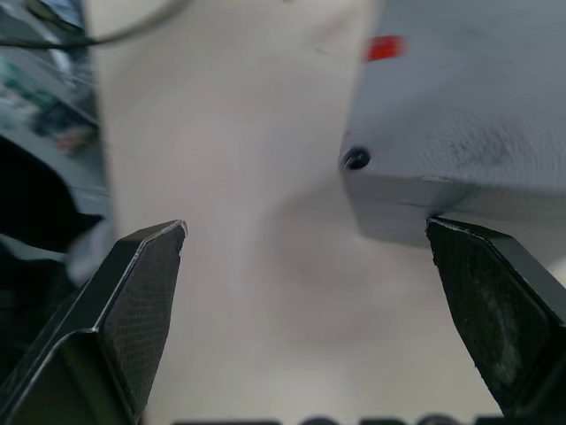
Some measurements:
point (525, 404) depth estimate (m)	0.062
depth difference (point (484, 52) farther than point (128, 305)) (m)	0.034
depth reading for point (477, 235) (m)	0.079
point (461, 55) depth (from camera) (m)	0.100
depth to point (495, 149) (m)	0.085
